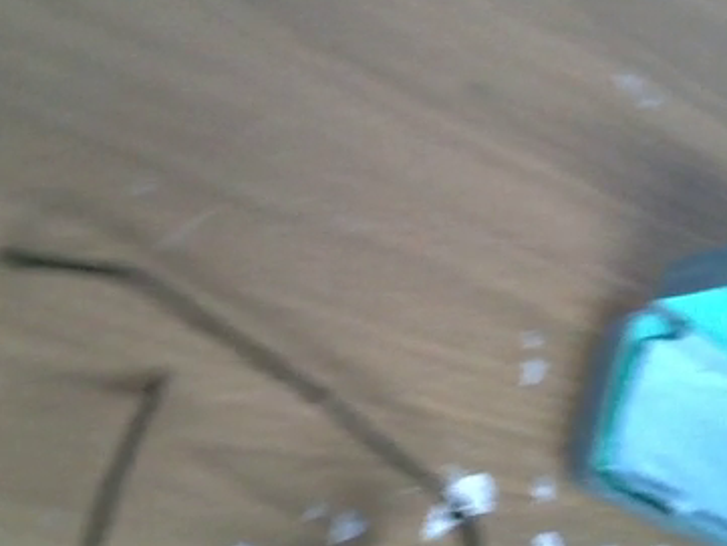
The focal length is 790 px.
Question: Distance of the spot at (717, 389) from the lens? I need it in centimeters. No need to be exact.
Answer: Depth: 29 cm.

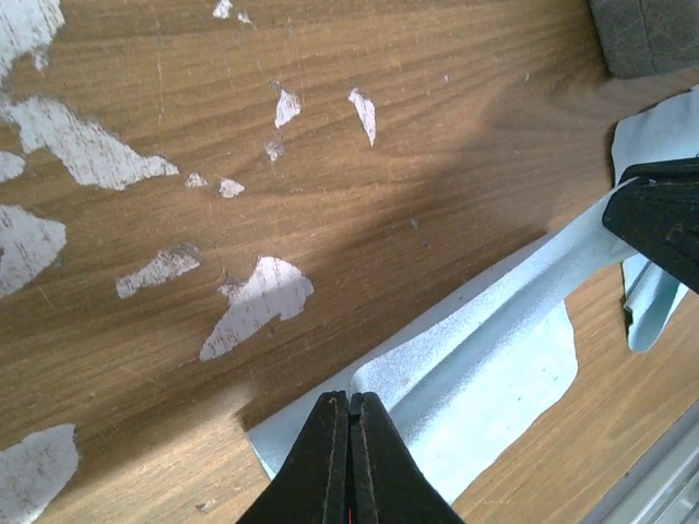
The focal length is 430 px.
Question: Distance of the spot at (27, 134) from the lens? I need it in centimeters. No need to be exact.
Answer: Depth: 8 cm.

